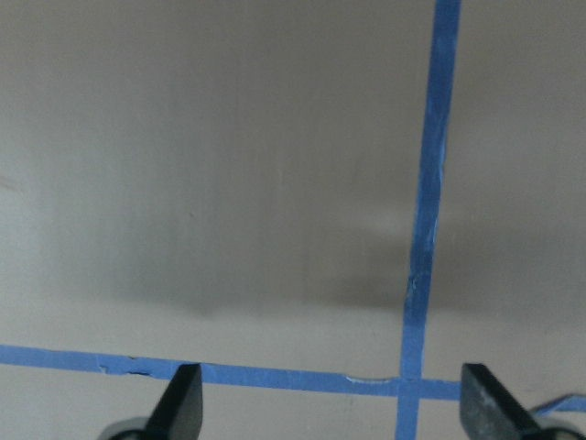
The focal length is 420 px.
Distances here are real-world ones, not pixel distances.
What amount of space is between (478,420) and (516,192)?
95mm

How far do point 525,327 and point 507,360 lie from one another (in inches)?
0.68

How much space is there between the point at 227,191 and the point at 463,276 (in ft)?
0.361

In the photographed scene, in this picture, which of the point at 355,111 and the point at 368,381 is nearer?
the point at 355,111

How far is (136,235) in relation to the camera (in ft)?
0.627

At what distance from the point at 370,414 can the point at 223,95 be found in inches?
6.30

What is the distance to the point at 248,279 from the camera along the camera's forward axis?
0.630 feet

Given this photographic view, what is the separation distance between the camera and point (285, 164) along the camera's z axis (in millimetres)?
182

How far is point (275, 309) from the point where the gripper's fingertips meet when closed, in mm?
44

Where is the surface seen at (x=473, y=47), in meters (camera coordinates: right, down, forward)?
(0.071, -0.069, 0.169)

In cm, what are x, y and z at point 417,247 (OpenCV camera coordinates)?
(5.3, 1.1, 18.5)

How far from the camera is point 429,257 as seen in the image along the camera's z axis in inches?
7.31

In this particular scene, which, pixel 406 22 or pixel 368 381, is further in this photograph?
pixel 368 381

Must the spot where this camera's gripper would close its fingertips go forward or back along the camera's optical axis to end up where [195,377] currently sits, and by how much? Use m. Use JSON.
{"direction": "back", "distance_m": 0.023}

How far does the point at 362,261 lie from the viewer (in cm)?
18.8

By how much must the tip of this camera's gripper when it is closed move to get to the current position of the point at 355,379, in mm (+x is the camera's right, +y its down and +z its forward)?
(16, 16, 38)

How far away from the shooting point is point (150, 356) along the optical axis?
0.202m

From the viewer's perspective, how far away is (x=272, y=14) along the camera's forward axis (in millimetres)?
170

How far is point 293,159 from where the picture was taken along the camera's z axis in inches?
7.13

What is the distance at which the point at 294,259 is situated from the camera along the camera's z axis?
7.45 inches

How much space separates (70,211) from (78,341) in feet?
0.207

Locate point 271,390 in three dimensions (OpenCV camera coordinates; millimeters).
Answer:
(-11, 80, 202)

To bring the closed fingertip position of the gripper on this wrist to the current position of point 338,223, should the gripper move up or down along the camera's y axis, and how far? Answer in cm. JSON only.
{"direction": "up", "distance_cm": 5.7}

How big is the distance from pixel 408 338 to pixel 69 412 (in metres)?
0.169
